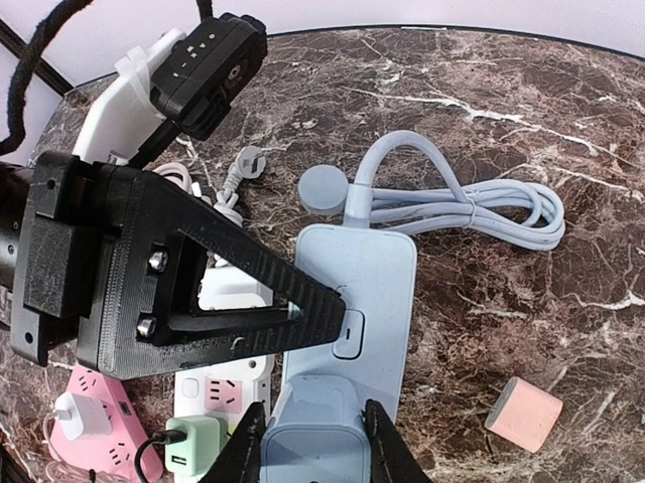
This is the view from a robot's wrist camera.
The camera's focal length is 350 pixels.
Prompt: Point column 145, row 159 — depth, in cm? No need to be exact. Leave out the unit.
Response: 13

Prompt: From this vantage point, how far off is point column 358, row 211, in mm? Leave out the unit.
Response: 127

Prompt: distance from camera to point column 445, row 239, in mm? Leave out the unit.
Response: 270

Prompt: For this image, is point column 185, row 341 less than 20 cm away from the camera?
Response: Yes.

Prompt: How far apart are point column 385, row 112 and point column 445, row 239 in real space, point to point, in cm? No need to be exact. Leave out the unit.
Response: 15

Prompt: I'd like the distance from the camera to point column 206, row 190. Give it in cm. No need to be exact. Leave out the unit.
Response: 36

